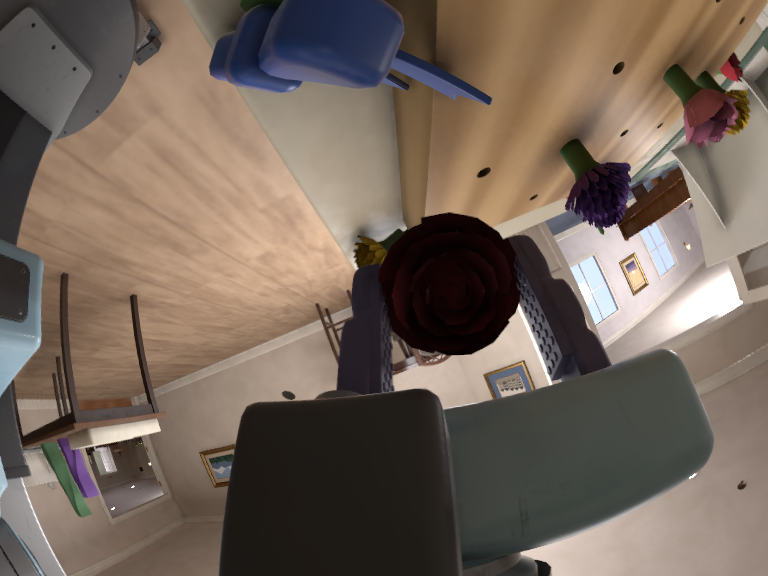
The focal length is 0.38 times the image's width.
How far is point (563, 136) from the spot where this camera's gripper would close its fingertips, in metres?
0.139

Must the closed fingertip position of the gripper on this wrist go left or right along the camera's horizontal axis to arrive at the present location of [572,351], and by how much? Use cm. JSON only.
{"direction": "right", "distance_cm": 5.0}

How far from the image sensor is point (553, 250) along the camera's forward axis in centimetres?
261.2

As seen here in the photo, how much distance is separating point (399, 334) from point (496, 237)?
0.164 feet

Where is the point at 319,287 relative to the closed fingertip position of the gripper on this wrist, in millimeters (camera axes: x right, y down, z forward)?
(-639, 0, 2722)

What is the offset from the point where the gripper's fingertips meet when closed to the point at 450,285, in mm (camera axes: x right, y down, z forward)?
(20, 4, -29)

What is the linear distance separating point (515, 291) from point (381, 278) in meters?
0.050

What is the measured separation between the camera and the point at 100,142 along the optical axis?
54.5cm

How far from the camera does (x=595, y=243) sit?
555.3cm

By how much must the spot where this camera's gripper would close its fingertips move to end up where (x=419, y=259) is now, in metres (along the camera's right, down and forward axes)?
(0.012, -0.006, -0.012)

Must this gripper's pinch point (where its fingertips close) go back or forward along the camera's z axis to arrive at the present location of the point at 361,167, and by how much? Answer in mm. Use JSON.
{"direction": "forward", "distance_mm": 52}

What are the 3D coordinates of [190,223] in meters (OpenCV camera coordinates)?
(-0.938, -0.312, 1.176)

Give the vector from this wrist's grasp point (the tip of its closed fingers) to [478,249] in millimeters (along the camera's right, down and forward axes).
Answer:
(33, -9, -18)

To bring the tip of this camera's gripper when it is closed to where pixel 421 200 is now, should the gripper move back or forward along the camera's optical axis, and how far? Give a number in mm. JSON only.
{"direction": "forward", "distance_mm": 50}

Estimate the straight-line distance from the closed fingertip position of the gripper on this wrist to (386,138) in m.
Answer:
0.088

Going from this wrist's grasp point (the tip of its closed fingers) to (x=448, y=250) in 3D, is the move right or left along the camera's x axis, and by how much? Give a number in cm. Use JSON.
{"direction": "right", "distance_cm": 2.2}

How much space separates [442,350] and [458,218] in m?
0.050

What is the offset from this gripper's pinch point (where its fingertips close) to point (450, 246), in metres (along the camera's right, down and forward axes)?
(0.023, -0.010, -0.016)

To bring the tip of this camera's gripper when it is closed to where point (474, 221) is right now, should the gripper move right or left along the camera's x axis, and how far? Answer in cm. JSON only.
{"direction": "right", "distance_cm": 3.0}

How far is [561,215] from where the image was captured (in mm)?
4109
